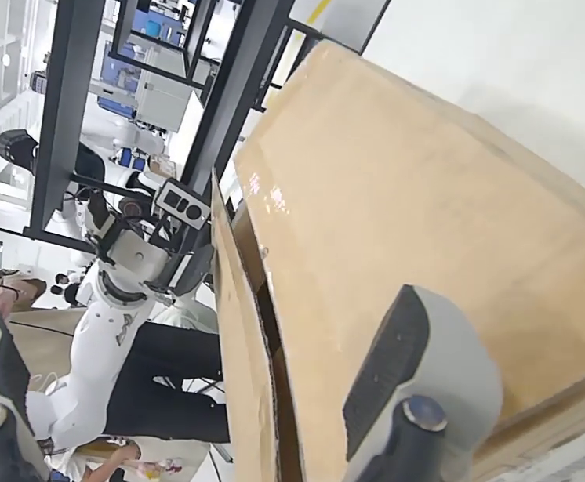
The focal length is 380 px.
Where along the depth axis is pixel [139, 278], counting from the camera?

Approx. 37.1 cm.

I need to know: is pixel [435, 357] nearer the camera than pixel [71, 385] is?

Yes.

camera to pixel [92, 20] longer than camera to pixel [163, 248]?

Yes.

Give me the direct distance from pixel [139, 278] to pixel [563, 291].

Approx. 34.4 cm.

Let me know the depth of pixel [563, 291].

Approx. 12.1 cm.

